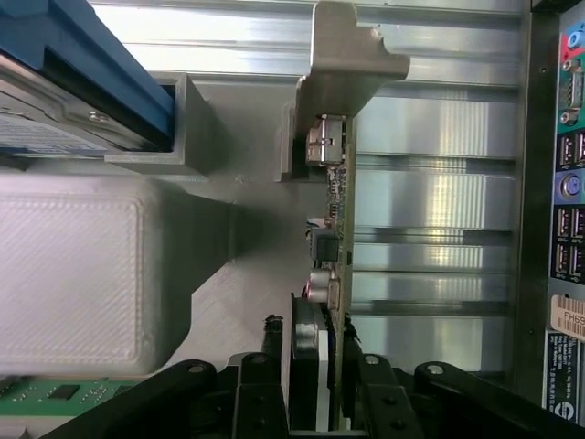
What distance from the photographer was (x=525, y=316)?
0.606 feet

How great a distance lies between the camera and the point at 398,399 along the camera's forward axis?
84 millimetres

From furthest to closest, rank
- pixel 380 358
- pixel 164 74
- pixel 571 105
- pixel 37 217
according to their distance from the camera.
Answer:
pixel 571 105
pixel 164 74
pixel 380 358
pixel 37 217

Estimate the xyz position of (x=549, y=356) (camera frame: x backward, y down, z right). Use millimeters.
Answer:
(-184, 68, 133)

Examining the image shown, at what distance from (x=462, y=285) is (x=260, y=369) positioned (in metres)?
0.143

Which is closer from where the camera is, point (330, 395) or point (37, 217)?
point (37, 217)

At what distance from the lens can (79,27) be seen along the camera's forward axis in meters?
0.080

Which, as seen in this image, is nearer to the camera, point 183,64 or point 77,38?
point 77,38

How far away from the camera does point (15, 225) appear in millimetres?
48

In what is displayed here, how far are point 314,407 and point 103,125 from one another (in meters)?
0.111

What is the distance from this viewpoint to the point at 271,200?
0.190m

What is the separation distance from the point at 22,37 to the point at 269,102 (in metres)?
0.133

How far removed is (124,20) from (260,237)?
13.7 cm

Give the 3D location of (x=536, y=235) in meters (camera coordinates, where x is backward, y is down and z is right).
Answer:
(-0.182, 0.006, 0.125)

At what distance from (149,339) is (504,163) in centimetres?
20.8

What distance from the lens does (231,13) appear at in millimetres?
192

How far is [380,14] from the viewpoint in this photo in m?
0.194

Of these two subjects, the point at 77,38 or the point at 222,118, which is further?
the point at 222,118

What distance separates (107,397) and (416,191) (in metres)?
0.189

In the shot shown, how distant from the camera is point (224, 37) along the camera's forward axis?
192 mm

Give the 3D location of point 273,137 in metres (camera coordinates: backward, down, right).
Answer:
(-0.189, -0.045, -0.009)

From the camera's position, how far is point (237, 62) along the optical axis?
193 millimetres

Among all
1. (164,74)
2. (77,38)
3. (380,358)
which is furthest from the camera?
(164,74)
